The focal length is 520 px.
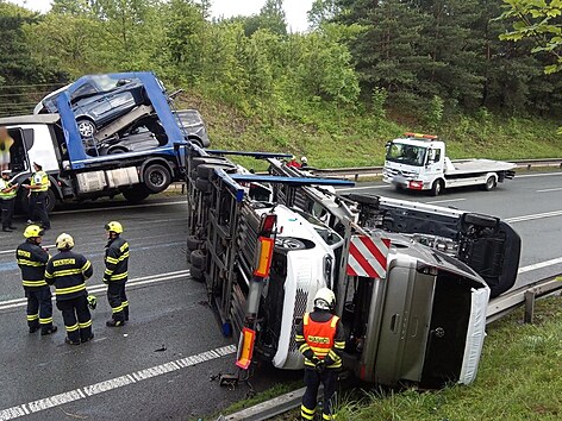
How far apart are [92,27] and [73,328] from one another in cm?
1668

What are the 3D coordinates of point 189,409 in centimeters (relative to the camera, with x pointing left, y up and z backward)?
(82, -180, -471)

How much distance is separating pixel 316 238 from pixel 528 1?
10.6 ft

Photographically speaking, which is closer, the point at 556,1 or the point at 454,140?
the point at 556,1

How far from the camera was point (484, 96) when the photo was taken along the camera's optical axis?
32368 millimetres

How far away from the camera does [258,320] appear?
502 cm

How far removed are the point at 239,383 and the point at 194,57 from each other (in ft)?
61.2

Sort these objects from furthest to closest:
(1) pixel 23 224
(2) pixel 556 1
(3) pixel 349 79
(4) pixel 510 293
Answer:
(3) pixel 349 79
(1) pixel 23 224
(4) pixel 510 293
(2) pixel 556 1

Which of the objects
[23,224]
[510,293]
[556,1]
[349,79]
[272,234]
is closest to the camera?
[556,1]

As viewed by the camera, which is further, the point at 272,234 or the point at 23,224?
the point at 23,224

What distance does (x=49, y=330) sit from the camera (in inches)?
239

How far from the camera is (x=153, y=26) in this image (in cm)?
2036

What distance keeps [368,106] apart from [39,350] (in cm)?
2315

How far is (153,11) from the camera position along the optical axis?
2036 cm

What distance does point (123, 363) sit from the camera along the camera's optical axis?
5.49 meters

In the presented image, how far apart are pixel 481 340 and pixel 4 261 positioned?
24.2 feet

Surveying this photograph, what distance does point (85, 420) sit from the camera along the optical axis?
4.49m

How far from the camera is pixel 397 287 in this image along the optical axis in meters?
4.70

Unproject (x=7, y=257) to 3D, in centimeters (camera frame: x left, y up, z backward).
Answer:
(459, -79, -872)

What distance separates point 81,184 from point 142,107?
236cm

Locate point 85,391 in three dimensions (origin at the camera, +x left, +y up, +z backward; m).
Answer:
(1.85, -1.72, -4.92)

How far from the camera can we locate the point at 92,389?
16.3 feet

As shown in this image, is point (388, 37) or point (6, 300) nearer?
point (6, 300)
